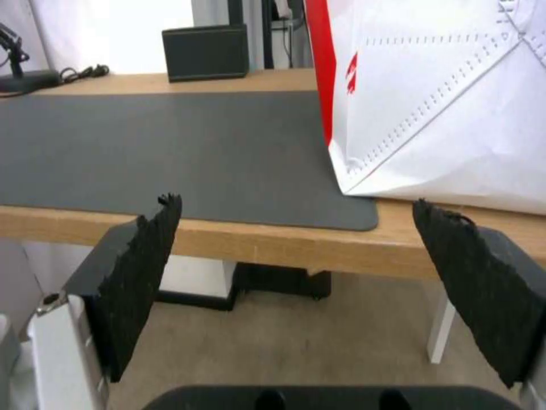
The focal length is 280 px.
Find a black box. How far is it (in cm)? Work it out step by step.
Position in the image: (199, 53)
Opposite edges: (165, 56), (248, 50)
Size in pixels = √((248 - 165)² + (56 - 50)²) = 83 px
True size ≈ 21.2 cm
Distance from the camera = focal length · true size / size in pixels = 280 · 21.2 / 83 = 71.5 cm
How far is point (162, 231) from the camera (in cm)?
10.5
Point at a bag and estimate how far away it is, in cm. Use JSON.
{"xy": [433, 84], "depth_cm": 19.4}
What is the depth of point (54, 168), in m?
0.329
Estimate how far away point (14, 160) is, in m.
0.349
